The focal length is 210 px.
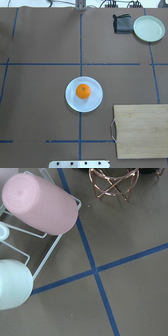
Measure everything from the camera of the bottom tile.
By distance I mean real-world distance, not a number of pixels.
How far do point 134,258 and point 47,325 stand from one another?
207 millimetres

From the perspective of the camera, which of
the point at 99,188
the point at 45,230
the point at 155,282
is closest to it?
the point at 45,230

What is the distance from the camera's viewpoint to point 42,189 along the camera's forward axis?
0.864 ft

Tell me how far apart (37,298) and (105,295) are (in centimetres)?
12.7

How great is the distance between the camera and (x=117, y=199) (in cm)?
40.5

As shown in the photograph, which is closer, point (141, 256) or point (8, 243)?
point (141, 256)

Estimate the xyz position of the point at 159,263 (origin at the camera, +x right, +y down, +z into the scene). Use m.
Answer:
(0.145, 0.023, 0.387)

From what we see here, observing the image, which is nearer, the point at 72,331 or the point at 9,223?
the point at 72,331

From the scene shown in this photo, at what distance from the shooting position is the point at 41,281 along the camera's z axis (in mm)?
407

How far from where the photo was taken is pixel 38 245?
41.3 centimetres

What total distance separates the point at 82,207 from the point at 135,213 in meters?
0.105

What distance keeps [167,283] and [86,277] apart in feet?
0.512

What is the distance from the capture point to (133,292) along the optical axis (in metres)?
0.388

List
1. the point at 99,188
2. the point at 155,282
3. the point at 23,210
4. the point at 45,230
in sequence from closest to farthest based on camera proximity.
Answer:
1. the point at 23,210
2. the point at 45,230
3. the point at 155,282
4. the point at 99,188

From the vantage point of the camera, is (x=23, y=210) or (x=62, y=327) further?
(x=62, y=327)

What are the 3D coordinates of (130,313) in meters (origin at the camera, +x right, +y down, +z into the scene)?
(0.088, 0.116, 0.385)

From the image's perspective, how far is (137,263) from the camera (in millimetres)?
391

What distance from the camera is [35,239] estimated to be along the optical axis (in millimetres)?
414

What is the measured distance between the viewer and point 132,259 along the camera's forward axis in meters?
0.393

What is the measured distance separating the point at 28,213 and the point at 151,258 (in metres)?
0.240

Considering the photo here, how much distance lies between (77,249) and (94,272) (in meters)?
0.055

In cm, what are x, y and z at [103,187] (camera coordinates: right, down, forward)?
(4.0, -12.8, 41.0)

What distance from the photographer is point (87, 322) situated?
1.288 ft
